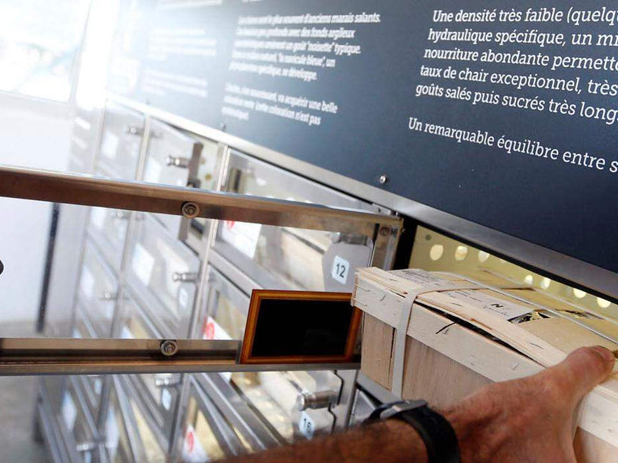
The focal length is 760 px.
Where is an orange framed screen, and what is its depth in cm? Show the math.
Location: (299, 327)
Edge pixels: (245, 331), (360, 324)
Size in the image = √((360 - 245)² + (331 - 324)²) = 115 px
True size ≈ 10.0 cm
Distance = focal length · true size / size in the image = 760 · 10.0 / 115 = 66.1 cm
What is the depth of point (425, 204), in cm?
79.0
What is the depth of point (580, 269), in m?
0.642
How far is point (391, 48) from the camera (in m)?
0.860
